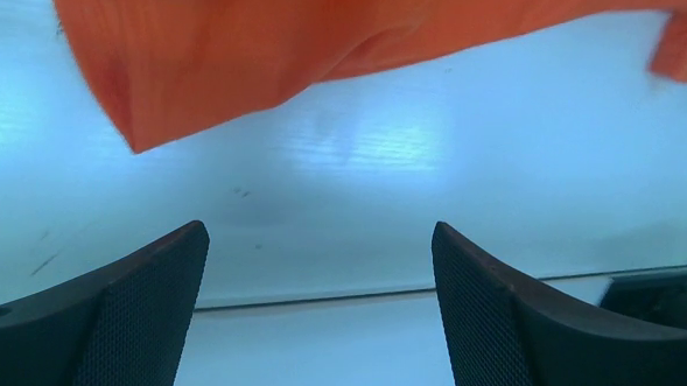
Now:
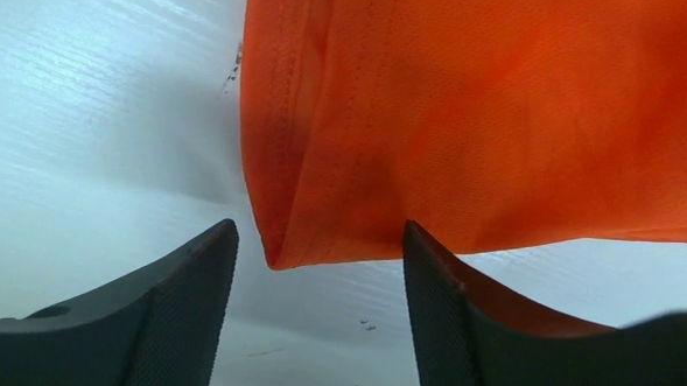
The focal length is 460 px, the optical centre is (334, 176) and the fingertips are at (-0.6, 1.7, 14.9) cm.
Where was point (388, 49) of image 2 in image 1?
out of view
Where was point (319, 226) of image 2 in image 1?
[154, 119]
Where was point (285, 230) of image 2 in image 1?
[132, 127]
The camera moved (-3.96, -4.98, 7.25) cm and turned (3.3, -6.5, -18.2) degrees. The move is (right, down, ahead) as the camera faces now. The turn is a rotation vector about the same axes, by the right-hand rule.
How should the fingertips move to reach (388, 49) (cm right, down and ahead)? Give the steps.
Same point in image 1: out of view, so can't triangulate
Depth ≈ 13.1 cm
Right of the camera = (x - centre x) · depth / focal length = (388 - 334) · 13.1 / 460 = 1.5 cm
Down from the camera = (y - centre y) · depth / focal length = (49 - 176) · 13.1 / 460 = -3.6 cm
Offset = (right, down, depth) - fingertips = (1.5, -3.6, 13.1) - (-0.6, 1.7, 14.9) = (2.1, -5.3, -1.8) cm
Is that point where the fingertips would close? no
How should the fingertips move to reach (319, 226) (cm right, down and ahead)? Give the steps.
Same point in image 1: (154, 119)
Lens distortion: small
Without the rotation = (154, 119) rotated by (-3.3, 6.5, 18.2) degrees = (233, 104)
Disparity in y = 104 - 226 = -122 px
Pixels from centre = 104 - 176 = -72 px
Depth = (focal length · move down - pixels from centre · move ahead) / disparity = (460 · (-4.98) - (-72) · 7.25) / (-122) = (-2290.8 - (-522)) / (-122) = -1768.8 / (-122) = 14.5 cm
Right of the camera = (x - centre x) · depth / focal length = (319 - 334) · 14.5 / 460 = -0.5 cm
Down from the camera = (y - centre y) · depth / focal length = (226 - 176) · 14.5 / 460 = 1.6 cm
Offset = (right, down, depth) - fingertips = (-0.5, 1.6, 14.5) - (-0.6, 1.7, 14.9) = (0.1, -0.1, -0.4) cm
Is that point where the fingertips would close? yes
